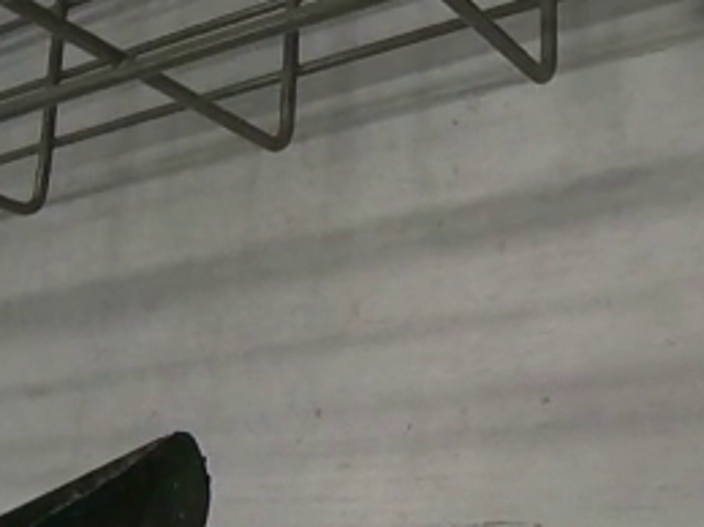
### Quick one: depth of the spot at <221, 340>?
37.0 centimeters

### What is the depth value of the spot at <506, 300>?
30.7 centimeters

### Give the depth of the spot at <273, 63> relative to the camera.
39.1 centimeters

### Work out how far the spot at <313, 245> is from the camera's viewpoint.
35.8 centimeters

### Is the spot at <213, 167> in excess of 20 centimeters from the lens? Reply YES or NO.
YES

### how far is it the spot at <131, 441> to the spot at <197, 264>
6.5 centimeters

### How far do you reckon the spot at <221, 340> is from the spot at <506, 300>?
10.9 centimeters

### How far do you reckon the spot at <313, 245> is from the spot at <273, 63>?
7.3 centimeters

